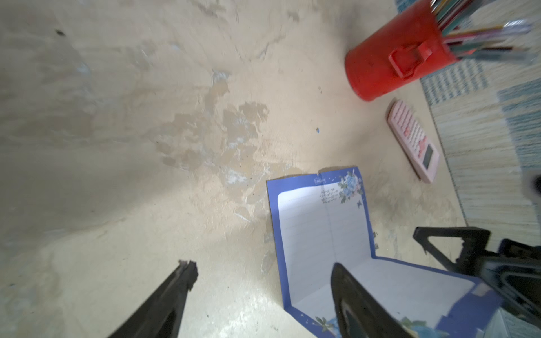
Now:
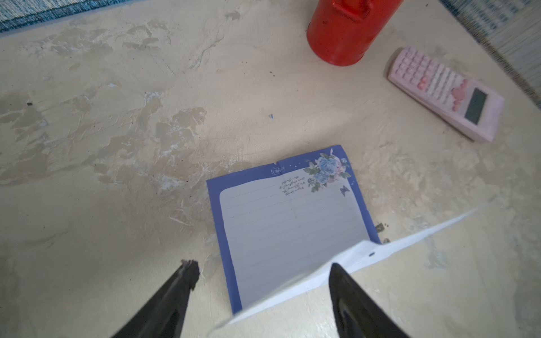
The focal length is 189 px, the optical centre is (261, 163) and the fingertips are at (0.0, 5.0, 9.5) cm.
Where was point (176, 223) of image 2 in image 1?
[240, 220]
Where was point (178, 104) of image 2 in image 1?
[244, 94]
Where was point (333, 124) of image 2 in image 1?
[355, 148]
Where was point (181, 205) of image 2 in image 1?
[245, 202]
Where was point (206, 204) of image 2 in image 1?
[266, 204]
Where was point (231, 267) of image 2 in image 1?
[284, 264]
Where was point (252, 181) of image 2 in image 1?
[302, 187]
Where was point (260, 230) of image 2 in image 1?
[305, 232]
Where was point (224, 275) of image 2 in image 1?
[278, 271]
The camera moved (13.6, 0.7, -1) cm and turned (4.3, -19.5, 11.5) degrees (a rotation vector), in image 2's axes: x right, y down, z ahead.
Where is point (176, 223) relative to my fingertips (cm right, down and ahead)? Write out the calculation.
In image 1: (240, 220)
Lens distortion: small
With the camera's turn undone = (240, 220) rotated by (-4.3, 19.5, -11.5) degrees = (319, 235)
Shift in x = 319 − 176 = 143 px
Pixels from centre = 319 − 261 = 58 px
Depth = (focal length × move right − pixels from centre × move ahead) / shift = (189 × 13.6 − 58 × (-1)) / 143 = (2570.4 − (-58)) / 143 = 2628.4 / 143 = 18.4 cm
Right of the camera ≈ -8.3 cm
Down from the camera ≈ 5.5 cm
From the fingertips = (right, down, depth) − fingertips = (-8.3, 5.5, 18.4) − (0.0, 5.0, 9.5) = (-8.3, 0.5, 8.9) cm
Between the fingers? no
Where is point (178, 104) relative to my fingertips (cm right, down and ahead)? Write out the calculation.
In image 1: (244, 94)
Lens distortion: small
With the camera's turn undone = (244, 94) rotated by (-4.3, 19.5, -11.5) degrees = (296, 107)
Shift in x = 296 − 178 = 118 px
Pixels from centre = 296 − 261 = 35 px
Depth = (focal length × move right − pixels from centre × move ahead) / shift = (189 × 13.6 − 35 × (-1)) / 118 = (2570.4 − (-35)) / 118 = 2605.4 / 118 = 22.1 cm
Right of the camera ≈ -9.7 cm
Down from the camera ≈ -6.5 cm
From the fingertips = (right, down, depth) − fingertips = (-9.7, -6.5, 22.1) − (0.0, 5.0, 9.5) = (-9.7, -11.5, 12.6) cm
Between the fingers? no
